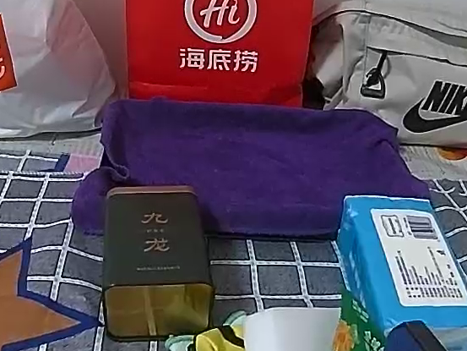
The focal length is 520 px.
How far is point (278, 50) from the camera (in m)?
0.615
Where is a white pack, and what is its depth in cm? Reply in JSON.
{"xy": [290, 348], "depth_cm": 27.7}
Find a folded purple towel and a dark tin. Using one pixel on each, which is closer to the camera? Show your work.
Folded purple towel: at (245, 169), depth ≈ 58.6 cm
Dark tin: at (153, 260), depth ≈ 37.3 cm
Compare the depths: 37.3 < 58.6
Closer to the camera: dark tin
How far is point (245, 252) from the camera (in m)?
0.473
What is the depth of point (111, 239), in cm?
39.5
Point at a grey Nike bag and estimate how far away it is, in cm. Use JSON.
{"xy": [430, 75], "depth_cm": 60.4}
